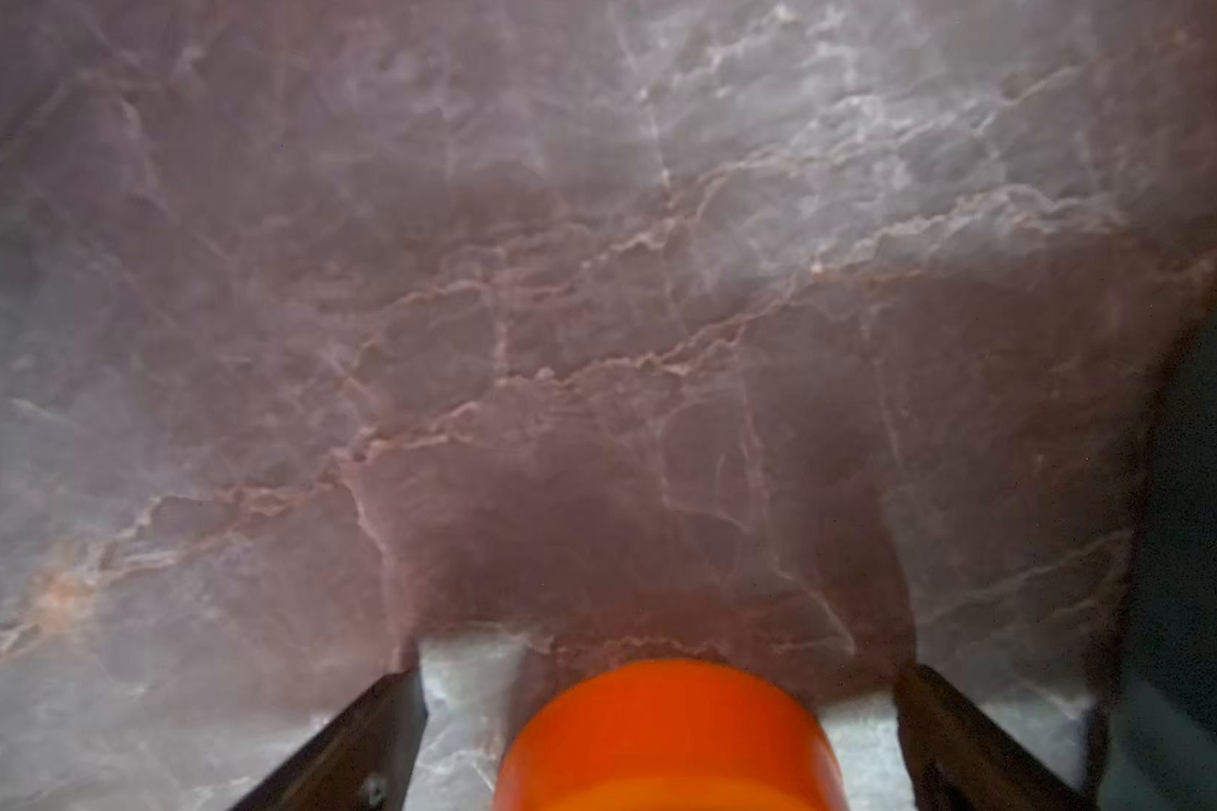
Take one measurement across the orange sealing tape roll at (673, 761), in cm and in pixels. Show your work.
Physical size ≈ 6.0 cm
Opposite edges: (505, 759), (835, 759)
Apparent size = 835 - 505 = 330 px
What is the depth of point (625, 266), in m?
0.079
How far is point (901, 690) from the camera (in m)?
0.094
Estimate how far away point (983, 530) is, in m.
0.089
